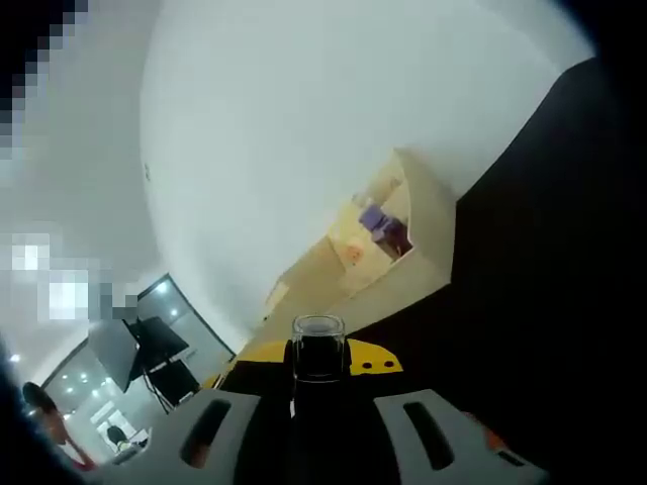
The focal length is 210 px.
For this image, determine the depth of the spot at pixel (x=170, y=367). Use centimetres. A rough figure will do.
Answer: 85
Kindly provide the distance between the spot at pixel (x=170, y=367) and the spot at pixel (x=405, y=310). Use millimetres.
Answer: 1332
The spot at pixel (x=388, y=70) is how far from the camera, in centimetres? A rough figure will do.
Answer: 27
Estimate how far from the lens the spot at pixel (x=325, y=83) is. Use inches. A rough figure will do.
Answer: 13
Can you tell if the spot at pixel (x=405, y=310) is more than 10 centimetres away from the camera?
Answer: yes
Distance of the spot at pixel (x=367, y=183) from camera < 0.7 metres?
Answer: yes
